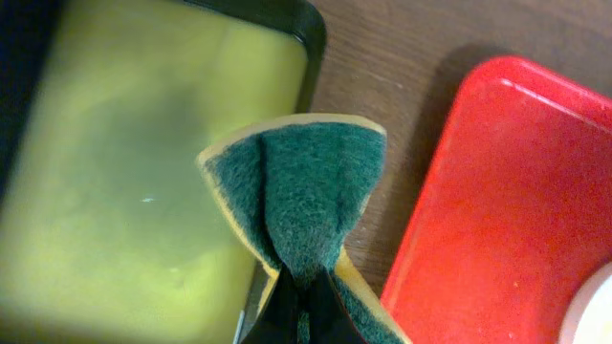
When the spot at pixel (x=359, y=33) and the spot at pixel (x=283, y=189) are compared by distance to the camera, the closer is the spot at pixel (x=283, y=189).
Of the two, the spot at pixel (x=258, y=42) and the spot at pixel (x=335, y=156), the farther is the spot at pixel (x=258, y=42).
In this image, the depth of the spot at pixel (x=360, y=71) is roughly twenty-four centimetres.
